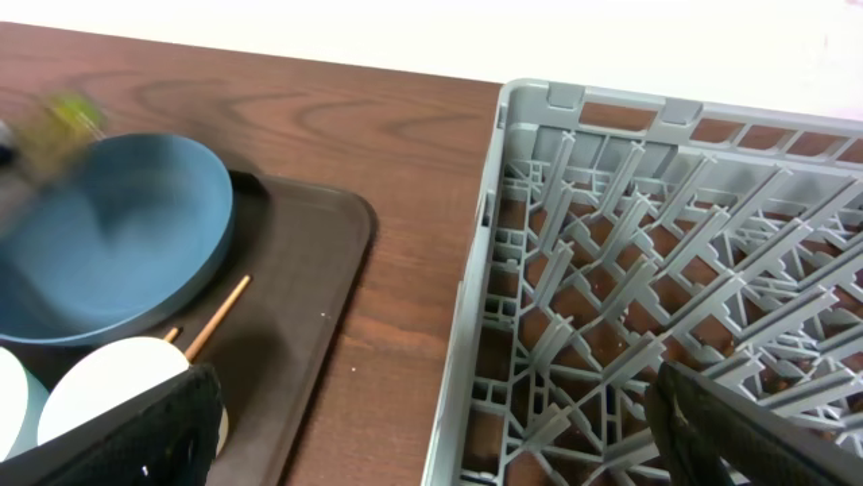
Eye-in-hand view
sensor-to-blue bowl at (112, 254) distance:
38 centimetres
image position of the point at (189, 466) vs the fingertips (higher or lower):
lower
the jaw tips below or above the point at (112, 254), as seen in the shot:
below
